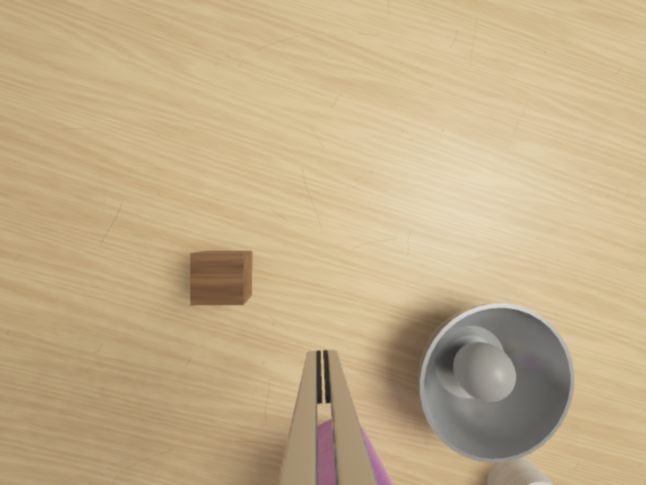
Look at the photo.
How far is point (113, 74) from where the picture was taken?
24.1 centimeters.
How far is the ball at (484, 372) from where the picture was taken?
22.0 centimeters.
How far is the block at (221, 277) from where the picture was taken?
21.3 centimeters.
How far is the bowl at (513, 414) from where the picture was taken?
24.7 centimeters.
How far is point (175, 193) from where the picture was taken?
24.6 centimeters.
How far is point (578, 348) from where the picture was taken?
27.0 centimeters.
